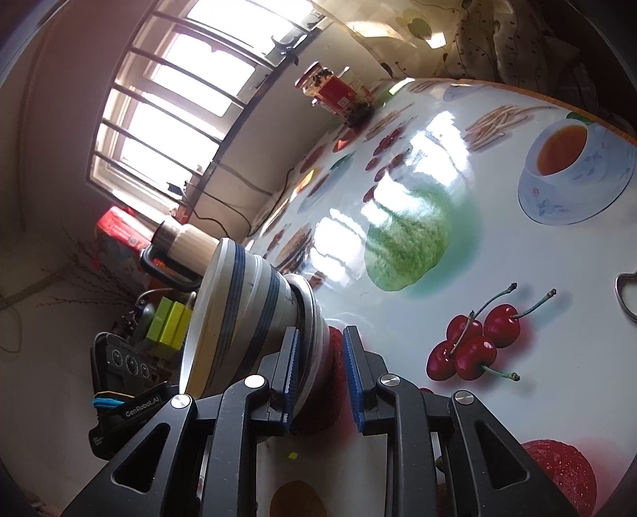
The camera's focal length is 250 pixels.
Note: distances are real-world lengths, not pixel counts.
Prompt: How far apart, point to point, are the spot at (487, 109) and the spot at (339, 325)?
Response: 21.0 centimetres

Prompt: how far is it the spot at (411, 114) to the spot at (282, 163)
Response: 50.2 centimetres

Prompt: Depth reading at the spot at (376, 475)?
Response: 8.5 centimetres

